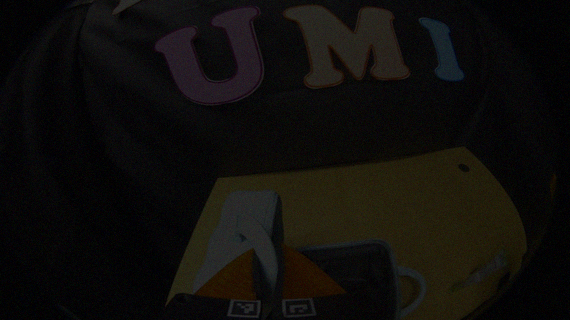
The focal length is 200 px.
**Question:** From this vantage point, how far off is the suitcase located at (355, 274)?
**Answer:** 322 mm.

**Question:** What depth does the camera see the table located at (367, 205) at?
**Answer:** 510 mm.

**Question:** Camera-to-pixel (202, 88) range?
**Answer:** 474 mm.

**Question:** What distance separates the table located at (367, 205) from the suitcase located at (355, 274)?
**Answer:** 242 mm.

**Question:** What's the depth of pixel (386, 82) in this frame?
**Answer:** 464 mm.

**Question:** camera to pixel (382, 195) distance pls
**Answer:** 528 mm.

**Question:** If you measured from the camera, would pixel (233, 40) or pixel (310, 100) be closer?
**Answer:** Pixel (233, 40).

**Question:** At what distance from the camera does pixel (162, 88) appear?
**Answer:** 469 mm.

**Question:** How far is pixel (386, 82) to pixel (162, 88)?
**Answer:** 666 mm.

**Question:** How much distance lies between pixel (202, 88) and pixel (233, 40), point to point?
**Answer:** 180 mm.

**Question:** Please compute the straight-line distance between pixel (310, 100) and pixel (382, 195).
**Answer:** 382 mm.

